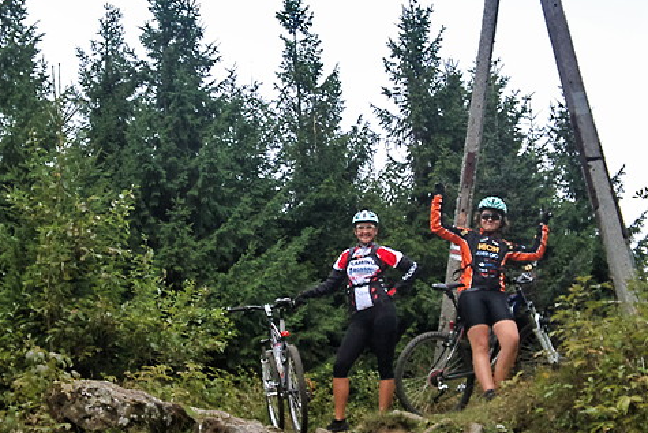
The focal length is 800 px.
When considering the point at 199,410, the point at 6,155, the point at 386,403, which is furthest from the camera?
the point at 6,155

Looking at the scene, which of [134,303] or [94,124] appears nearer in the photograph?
[134,303]

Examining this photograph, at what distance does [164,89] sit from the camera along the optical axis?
20442 millimetres

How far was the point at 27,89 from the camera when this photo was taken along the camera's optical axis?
18300mm

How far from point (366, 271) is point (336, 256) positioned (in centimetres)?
1099

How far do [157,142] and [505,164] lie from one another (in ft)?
26.3

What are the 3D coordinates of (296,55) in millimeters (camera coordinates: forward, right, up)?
(22554, -776, 4471)

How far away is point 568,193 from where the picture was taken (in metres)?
21.7

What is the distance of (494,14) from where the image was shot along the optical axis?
36.4 ft

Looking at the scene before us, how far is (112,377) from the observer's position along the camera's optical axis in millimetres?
8267

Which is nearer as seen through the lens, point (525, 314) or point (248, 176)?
point (525, 314)

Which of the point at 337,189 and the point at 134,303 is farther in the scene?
the point at 337,189

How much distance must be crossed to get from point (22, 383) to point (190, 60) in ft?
50.3

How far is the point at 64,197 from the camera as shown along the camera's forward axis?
10.5 meters

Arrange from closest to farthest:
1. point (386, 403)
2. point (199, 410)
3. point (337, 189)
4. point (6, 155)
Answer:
point (199, 410)
point (386, 403)
point (6, 155)
point (337, 189)

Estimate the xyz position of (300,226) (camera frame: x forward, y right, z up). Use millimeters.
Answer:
(20408, -598, -247)

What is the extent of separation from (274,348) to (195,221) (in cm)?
1001

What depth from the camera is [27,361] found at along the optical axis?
8134mm

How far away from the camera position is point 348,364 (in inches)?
343

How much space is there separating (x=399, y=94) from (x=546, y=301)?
795 centimetres

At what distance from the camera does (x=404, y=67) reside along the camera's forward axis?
23.2m

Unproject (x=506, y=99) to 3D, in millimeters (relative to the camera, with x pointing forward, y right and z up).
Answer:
(22848, 5055, 3244)

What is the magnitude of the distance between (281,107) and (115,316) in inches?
535
